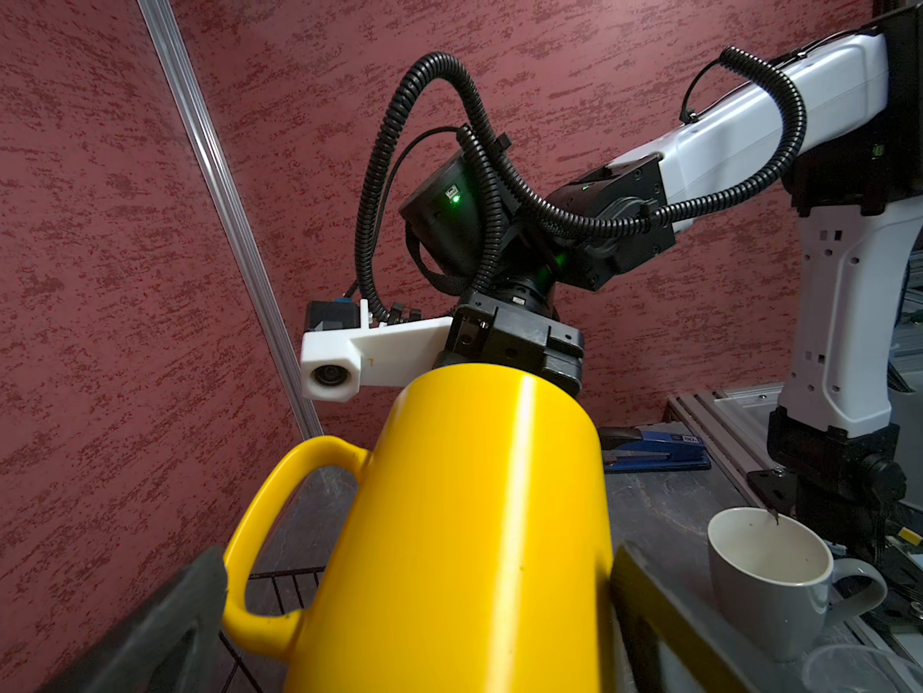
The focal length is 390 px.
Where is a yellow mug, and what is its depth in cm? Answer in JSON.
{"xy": [465, 588], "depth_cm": 8.1}
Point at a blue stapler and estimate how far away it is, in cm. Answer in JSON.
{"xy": [634, 451], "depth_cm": 59.6}
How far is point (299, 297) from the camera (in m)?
0.796
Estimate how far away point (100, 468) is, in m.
0.448
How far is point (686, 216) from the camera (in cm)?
25.2
